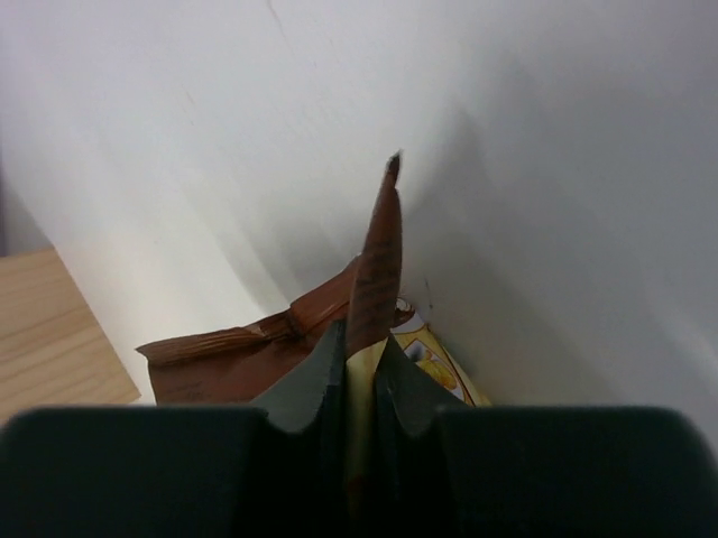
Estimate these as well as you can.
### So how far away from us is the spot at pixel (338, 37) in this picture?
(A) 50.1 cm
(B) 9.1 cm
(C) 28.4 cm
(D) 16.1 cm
(D)

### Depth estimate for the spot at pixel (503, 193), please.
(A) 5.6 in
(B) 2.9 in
(A)

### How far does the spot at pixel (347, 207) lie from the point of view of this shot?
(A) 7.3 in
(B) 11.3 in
(A)

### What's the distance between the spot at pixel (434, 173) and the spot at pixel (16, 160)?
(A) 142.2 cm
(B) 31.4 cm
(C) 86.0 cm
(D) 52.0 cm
(D)

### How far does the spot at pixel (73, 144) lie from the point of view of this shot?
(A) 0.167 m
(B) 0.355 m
(B)

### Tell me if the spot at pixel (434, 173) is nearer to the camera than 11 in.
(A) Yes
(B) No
(A)

